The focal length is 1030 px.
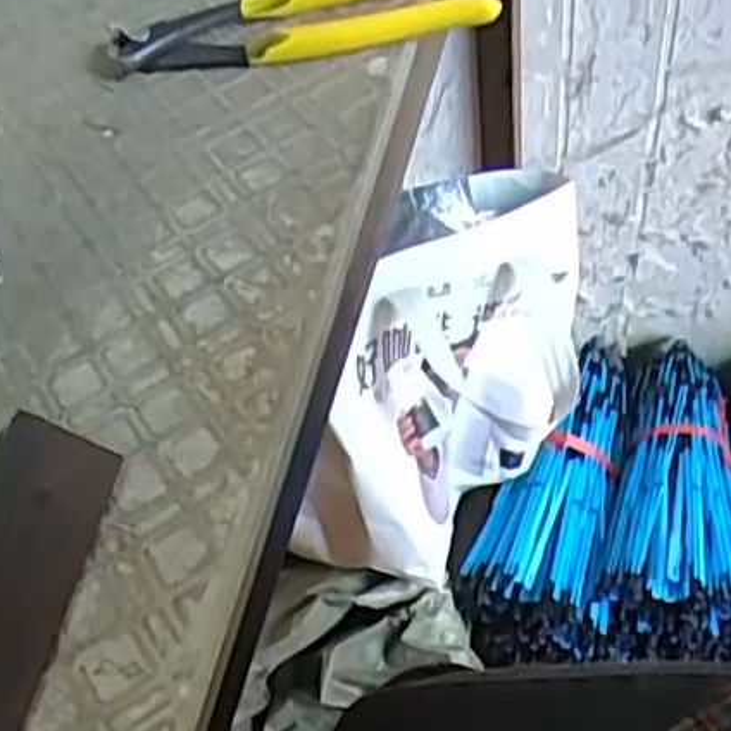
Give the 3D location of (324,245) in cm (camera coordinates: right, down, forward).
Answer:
(-1.5, -4.3, 37.0)

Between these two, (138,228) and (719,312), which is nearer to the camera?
(138,228)

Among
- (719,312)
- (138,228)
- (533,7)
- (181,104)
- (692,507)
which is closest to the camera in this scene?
(138,228)

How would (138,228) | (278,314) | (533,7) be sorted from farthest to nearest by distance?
(533,7)
(138,228)
(278,314)

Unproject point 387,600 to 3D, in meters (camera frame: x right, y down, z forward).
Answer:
(0.018, 0.203, 0.885)

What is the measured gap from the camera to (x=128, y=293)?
36.8 centimetres

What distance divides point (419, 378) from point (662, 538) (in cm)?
26.1

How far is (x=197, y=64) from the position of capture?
44.7 cm

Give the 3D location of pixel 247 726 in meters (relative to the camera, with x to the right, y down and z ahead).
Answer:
(-0.105, 0.321, 0.907)

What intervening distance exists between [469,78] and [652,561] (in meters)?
0.431

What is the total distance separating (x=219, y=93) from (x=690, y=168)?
574 mm

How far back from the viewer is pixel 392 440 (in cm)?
81.0

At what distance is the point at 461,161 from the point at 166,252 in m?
0.623

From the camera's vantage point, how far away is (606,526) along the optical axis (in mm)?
930

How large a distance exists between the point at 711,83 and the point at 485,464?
371 millimetres

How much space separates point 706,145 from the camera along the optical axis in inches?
34.19

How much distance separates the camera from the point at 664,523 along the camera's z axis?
888 mm

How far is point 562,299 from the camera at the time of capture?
0.807 meters

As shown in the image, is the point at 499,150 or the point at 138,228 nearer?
the point at 138,228

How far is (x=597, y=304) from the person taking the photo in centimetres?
105.1

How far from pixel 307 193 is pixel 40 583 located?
6.89 inches

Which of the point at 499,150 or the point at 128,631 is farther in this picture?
the point at 499,150

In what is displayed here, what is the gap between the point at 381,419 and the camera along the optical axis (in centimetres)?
79.9
